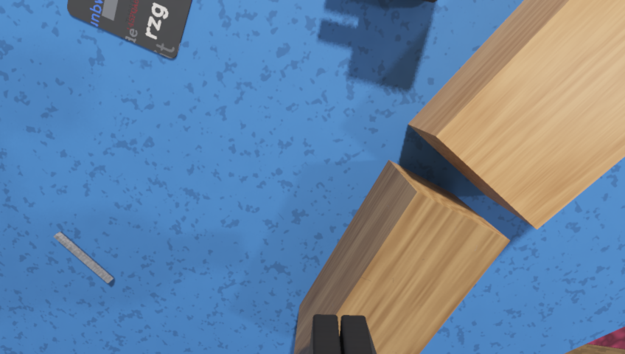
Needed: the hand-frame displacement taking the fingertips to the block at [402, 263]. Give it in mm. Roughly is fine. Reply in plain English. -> The TCP reaches the block at [402, 263] after a tool-frame translation of 25 mm to the right, 14 mm up and 18 mm forward.
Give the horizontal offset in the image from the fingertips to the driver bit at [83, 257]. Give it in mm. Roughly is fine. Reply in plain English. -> The left/right displacement of the driver bit at [83, 257] relative to the tool tip is 143 mm to the left.
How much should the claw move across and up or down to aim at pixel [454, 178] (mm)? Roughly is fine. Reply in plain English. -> To aim the arm at pixel [454, 178], jog it 64 mm to the right and 31 mm up.
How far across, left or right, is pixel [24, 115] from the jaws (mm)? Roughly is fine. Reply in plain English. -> The arm's lateral step to align the jaws with pixel [24, 115] is 160 mm to the left.
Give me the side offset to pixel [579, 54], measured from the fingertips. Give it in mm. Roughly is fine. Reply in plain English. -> Lining my fingers up with pixel [579, 54] takes a sideways move of 82 mm to the right.
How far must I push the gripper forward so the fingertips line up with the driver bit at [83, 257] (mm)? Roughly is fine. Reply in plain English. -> The forward offset of the driver bit at [83, 257] from the gripper's fingertips along the gripper's pointing direction is 69 mm.
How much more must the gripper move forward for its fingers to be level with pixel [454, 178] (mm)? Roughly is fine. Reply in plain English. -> For the fingertips to be even with pixel [454, 178], the arm must advance 69 mm.
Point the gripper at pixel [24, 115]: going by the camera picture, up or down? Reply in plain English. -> Per the wrist feed, pointing the jaws at pixel [24, 115] needs a move up.
